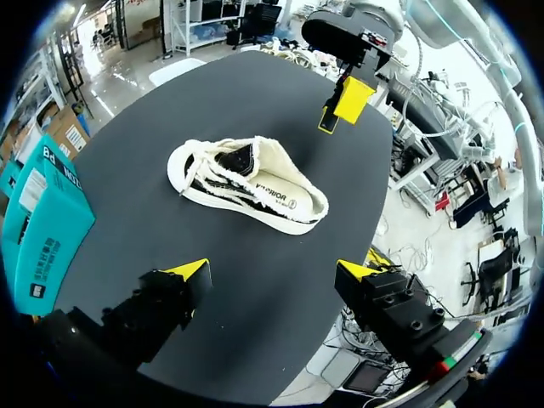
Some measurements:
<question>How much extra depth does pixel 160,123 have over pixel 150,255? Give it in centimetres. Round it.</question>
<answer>11</answer>
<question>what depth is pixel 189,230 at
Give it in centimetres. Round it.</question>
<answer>25</answer>
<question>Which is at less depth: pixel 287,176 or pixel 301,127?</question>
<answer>pixel 287,176</answer>
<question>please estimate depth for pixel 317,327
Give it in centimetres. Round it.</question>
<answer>22</answer>
